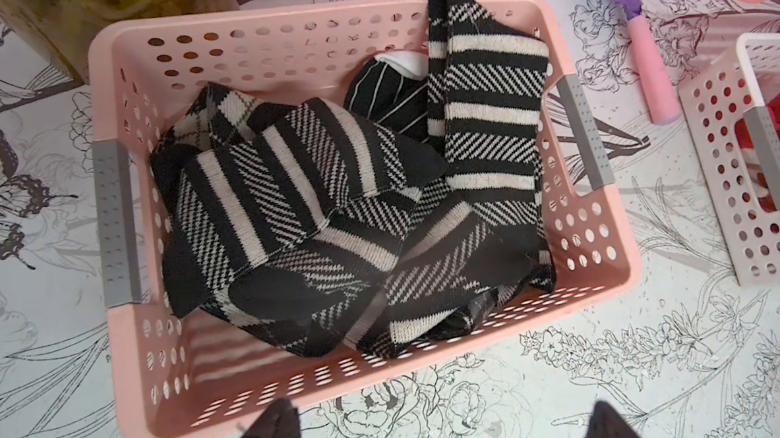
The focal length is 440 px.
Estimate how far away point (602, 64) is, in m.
0.440
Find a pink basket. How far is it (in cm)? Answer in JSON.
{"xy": [135, 334], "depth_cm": 20.6}
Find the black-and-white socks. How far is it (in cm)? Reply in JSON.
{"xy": [325, 213], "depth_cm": 26.4}
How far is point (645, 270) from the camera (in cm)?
38.5
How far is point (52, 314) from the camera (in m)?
0.266
